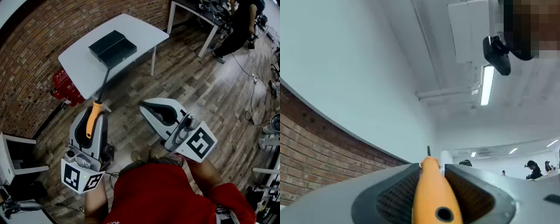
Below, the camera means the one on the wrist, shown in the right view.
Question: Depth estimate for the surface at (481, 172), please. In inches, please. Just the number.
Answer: 3.2

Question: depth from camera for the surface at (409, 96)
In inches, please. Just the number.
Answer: 86.1

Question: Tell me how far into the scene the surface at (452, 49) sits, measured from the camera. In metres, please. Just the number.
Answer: 2.106

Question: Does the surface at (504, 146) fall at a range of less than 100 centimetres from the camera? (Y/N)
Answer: N

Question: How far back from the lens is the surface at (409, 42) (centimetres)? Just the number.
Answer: 192.1

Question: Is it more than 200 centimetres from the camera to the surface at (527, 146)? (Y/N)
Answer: Y

